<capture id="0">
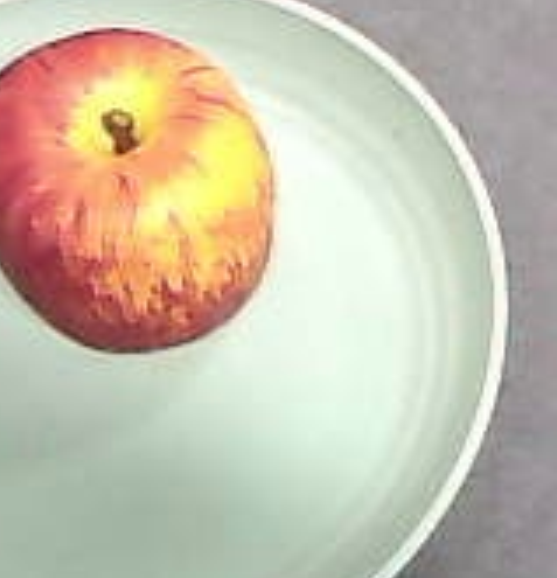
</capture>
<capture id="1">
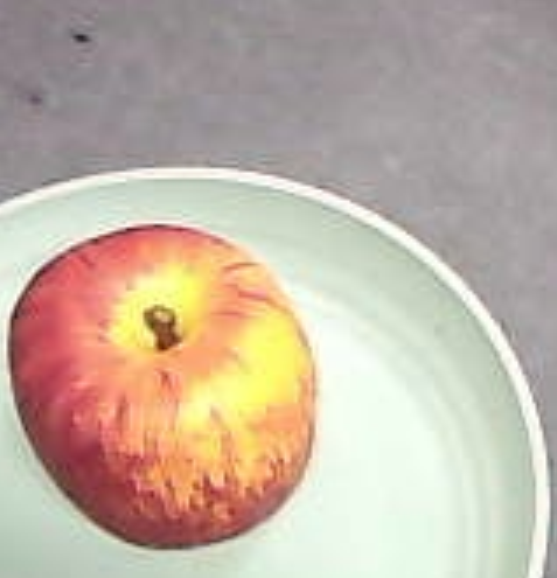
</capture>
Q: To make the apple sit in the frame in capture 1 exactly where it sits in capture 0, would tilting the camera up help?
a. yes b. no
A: b
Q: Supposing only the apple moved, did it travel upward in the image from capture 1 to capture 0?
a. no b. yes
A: b
